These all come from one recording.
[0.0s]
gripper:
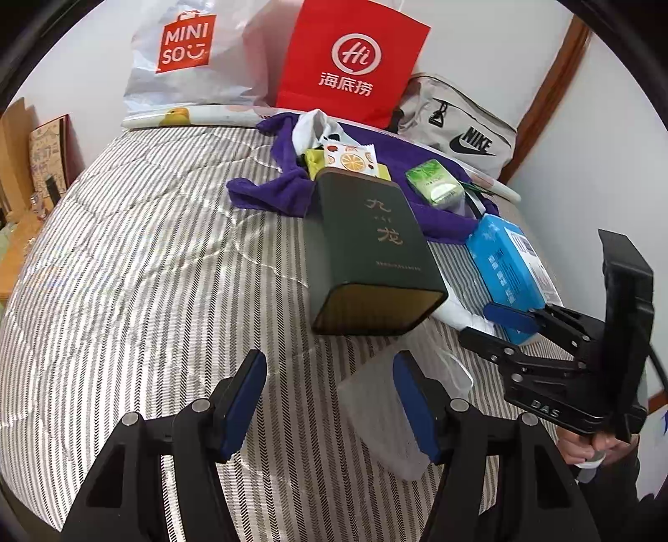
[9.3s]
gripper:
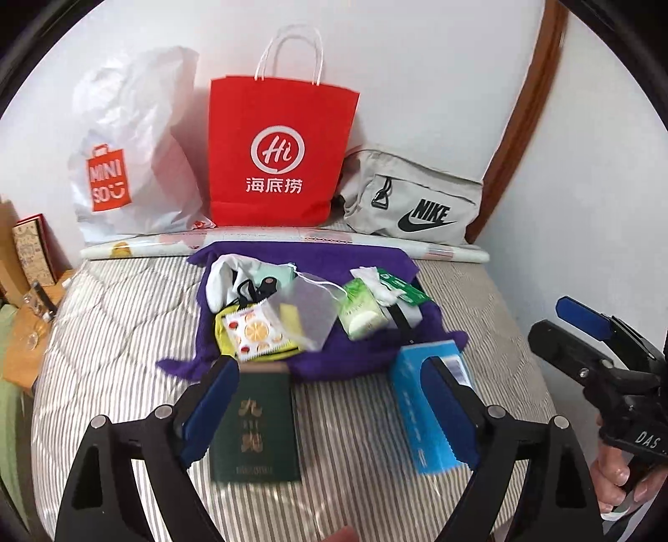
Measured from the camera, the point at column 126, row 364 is 0.244 m away.
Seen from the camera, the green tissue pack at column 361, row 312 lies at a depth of 0.332 m.
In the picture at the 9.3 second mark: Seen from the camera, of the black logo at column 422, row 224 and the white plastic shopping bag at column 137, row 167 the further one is the black logo.
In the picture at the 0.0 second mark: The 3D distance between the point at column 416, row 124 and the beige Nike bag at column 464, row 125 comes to 0.107 m.
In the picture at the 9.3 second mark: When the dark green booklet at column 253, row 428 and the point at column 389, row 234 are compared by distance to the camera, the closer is the dark green booklet at column 253, row 428.
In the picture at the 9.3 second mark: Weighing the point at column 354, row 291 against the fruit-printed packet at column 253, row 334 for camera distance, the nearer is the fruit-printed packet at column 253, row 334.
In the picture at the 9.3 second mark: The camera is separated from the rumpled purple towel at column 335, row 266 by 0.425 m.
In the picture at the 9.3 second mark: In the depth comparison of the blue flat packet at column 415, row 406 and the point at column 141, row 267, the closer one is the blue flat packet at column 415, row 406.
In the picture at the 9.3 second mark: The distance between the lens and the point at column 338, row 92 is 0.304 m.
